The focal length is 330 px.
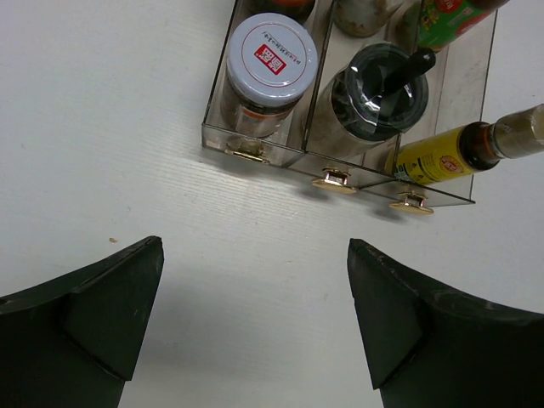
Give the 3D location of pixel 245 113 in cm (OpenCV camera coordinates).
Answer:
(-1.5, -7.1, 25.4)

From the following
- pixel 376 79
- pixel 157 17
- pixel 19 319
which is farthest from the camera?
pixel 157 17

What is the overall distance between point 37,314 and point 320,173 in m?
0.263

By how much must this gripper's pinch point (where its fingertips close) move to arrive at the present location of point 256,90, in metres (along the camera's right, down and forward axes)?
(-0.001, -0.093, 0.068)

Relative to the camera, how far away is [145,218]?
0.291m

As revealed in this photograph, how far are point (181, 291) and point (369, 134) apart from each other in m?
0.202

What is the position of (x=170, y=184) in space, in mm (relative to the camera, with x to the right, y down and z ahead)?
(-85, -20, 298)

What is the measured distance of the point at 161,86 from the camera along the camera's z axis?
0.990ft

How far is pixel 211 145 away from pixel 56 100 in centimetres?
13.7

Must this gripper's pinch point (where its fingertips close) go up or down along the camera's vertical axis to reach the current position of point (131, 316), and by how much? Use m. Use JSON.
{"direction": "down", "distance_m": 0.021}

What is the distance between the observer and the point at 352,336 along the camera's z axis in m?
0.323

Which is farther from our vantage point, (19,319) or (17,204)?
(17,204)

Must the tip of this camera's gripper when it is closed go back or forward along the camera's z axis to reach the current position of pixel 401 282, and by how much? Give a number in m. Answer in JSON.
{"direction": "back", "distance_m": 0.057}

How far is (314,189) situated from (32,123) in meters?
0.254

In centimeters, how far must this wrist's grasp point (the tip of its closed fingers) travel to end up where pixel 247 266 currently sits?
16.2

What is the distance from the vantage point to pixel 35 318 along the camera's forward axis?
6.8 cm

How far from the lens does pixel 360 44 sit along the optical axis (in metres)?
0.346

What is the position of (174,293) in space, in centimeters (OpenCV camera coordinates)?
(-8.0, 7.6, 29.2)

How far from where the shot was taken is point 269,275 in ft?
1.019

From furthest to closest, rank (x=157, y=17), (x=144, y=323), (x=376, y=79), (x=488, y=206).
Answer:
(x=488, y=206) > (x=157, y=17) > (x=376, y=79) > (x=144, y=323)

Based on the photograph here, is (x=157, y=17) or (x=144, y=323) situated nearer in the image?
(x=144, y=323)

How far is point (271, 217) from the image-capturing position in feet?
1.032

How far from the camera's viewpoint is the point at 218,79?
1.020 feet

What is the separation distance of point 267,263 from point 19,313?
25.3 cm

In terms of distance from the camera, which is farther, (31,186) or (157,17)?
(157,17)

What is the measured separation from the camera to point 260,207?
1.027 feet

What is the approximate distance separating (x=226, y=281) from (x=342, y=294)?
114mm
